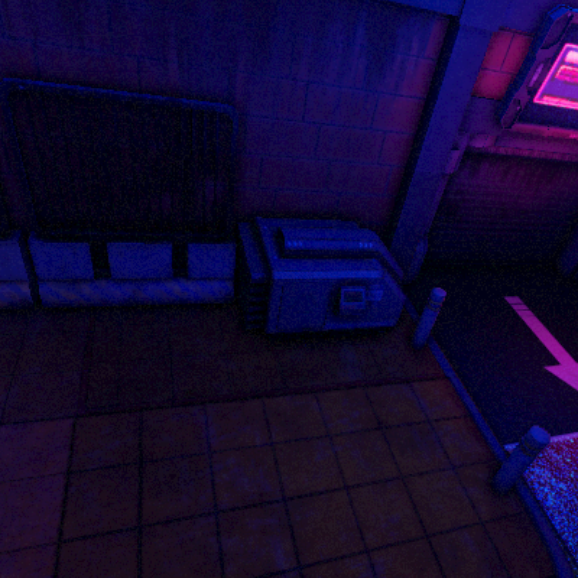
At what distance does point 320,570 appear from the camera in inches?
168

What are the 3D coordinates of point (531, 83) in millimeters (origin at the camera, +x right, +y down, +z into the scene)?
(3363, -2833, 6208)

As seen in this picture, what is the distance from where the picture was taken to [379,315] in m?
6.69

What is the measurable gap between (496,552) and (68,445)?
4.67 meters

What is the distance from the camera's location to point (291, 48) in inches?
232

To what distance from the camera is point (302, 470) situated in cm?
510

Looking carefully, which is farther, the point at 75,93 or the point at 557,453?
the point at 557,453

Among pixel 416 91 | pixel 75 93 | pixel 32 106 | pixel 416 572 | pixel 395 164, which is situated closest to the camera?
pixel 416 572

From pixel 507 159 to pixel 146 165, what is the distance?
20.2 feet

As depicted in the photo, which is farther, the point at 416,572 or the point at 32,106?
the point at 32,106

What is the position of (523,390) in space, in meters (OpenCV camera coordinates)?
(3.71, 1.61, 6.77)

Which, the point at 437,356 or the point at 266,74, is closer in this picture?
the point at 266,74

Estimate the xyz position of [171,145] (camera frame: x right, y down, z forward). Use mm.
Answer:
(-1351, -1687, 5877)

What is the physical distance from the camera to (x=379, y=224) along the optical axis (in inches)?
305

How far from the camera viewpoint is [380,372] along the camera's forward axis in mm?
6474

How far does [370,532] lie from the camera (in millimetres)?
4590

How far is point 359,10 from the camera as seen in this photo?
5.76m

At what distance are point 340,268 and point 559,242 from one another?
650 cm

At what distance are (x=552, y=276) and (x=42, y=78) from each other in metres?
9.71

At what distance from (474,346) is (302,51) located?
16.8ft

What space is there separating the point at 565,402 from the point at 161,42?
739 cm

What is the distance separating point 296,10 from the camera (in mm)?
5660

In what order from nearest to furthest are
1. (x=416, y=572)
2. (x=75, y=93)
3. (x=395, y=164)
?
(x=416, y=572) → (x=75, y=93) → (x=395, y=164)
